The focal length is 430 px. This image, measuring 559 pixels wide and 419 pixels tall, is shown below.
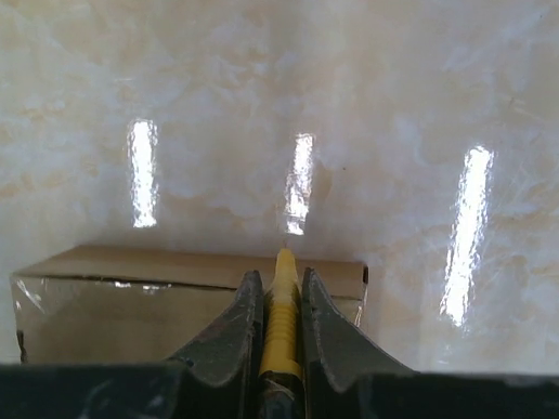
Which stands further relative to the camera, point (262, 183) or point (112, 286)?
point (262, 183)

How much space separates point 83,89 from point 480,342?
10.47 inches

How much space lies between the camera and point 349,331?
0.308ft

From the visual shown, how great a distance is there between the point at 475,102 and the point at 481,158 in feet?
0.093

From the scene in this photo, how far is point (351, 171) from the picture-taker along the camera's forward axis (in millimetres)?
226

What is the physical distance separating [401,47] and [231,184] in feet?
0.374

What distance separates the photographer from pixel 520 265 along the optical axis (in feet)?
0.713

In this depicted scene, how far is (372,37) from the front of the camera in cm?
21.1

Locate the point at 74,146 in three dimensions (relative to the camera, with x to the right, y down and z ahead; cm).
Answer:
(-12.1, -3.7, 25.5)

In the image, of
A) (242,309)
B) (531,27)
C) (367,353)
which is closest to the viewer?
(367,353)

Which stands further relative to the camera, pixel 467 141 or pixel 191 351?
pixel 467 141

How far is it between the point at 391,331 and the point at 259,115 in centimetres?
14.2

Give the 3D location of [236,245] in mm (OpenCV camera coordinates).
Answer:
(-25, 21, 247)

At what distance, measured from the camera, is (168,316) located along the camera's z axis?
208 mm

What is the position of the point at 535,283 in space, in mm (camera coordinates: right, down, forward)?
(137, 39, 218)

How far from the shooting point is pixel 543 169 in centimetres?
20.6

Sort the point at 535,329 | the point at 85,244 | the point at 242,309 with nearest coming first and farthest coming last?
the point at 242,309
the point at 535,329
the point at 85,244

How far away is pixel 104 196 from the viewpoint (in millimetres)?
258

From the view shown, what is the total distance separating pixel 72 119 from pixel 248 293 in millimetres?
190

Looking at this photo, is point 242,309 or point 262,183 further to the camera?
point 262,183

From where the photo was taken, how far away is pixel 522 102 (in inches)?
7.97

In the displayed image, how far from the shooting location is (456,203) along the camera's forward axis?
21.8 centimetres

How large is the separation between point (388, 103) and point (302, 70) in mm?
47
